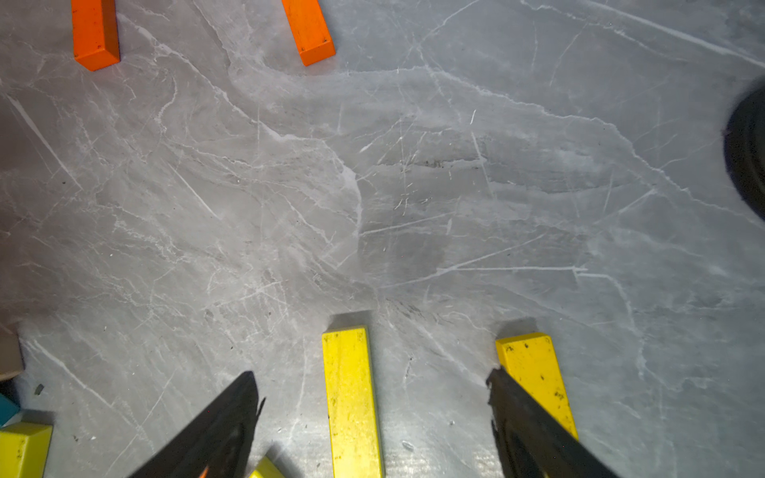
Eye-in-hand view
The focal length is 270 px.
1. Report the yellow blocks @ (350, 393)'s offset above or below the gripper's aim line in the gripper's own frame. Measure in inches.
down 2.8
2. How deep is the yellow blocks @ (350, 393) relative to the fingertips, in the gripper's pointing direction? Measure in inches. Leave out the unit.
1.8
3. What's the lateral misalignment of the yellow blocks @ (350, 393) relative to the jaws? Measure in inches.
left 0.6
